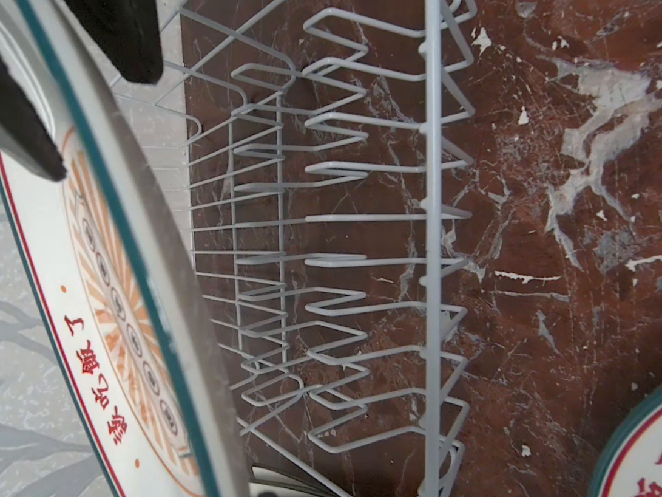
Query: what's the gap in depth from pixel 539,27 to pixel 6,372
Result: about 17.2 cm
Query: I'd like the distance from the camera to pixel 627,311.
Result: about 22.1 cm
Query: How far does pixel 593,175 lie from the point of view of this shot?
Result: about 23.0 cm
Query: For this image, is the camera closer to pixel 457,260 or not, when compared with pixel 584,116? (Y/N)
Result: N
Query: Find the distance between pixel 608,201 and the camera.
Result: about 22.6 cm
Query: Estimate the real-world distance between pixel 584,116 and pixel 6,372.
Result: about 57.5 cm
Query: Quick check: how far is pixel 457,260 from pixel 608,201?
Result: about 7.7 cm
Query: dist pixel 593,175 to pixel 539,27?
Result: about 7.8 cm
